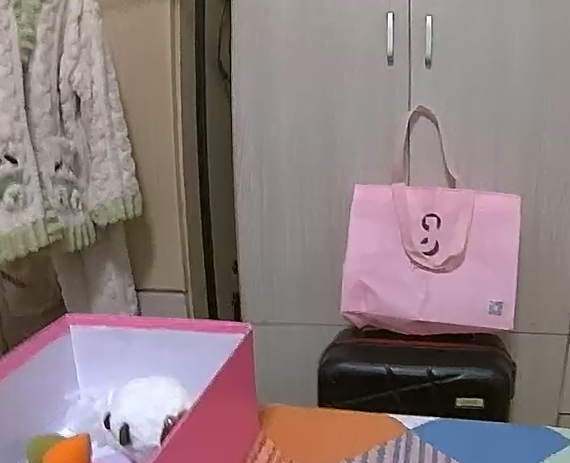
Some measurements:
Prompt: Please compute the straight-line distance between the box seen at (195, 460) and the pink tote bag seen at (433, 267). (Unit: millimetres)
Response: 744

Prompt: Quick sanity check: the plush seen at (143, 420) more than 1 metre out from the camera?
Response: nope

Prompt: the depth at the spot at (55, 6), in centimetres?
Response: 113.5

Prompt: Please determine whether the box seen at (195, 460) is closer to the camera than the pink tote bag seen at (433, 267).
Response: yep

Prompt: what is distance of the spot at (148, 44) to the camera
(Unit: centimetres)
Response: 132.3

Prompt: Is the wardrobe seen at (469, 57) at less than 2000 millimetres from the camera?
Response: yep

